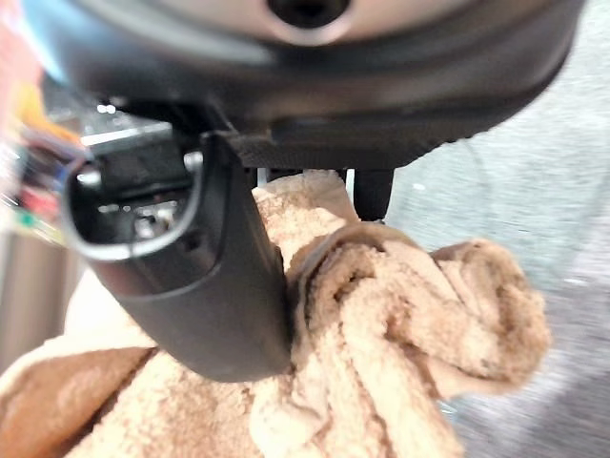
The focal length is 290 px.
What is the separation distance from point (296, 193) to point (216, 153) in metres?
0.063

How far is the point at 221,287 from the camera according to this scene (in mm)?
66

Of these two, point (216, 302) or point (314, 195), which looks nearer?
point (216, 302)

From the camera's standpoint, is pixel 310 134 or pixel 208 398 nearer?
pixel 310 134

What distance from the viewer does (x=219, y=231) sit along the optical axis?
0.062 meters

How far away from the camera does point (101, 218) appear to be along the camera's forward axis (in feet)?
0.202

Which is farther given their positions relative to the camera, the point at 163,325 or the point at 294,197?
the point at 294,197

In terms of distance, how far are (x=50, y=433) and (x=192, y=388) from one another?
37 mm

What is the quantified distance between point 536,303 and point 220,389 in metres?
0.099

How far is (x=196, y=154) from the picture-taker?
2.37 inches

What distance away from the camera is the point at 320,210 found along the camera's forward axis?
12.4 cm

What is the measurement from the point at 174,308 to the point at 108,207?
0.085 ft

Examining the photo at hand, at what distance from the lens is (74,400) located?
8.2 centimetres

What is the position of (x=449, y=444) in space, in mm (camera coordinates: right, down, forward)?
(39, 54, 76)

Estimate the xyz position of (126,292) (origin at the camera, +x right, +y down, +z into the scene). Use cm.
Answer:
(-3.7, 1.1, 6.2)

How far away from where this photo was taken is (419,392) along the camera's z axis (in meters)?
0.077

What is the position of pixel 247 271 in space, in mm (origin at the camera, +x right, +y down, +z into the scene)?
(-13, 8, 69)

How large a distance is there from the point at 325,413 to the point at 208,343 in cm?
4.0

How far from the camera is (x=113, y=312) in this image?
3.58 inches

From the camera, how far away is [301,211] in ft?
0.409

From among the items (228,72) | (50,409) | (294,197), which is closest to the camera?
(228,72)

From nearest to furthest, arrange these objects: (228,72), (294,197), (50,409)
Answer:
(228,72)
(50,409)
(294,197)
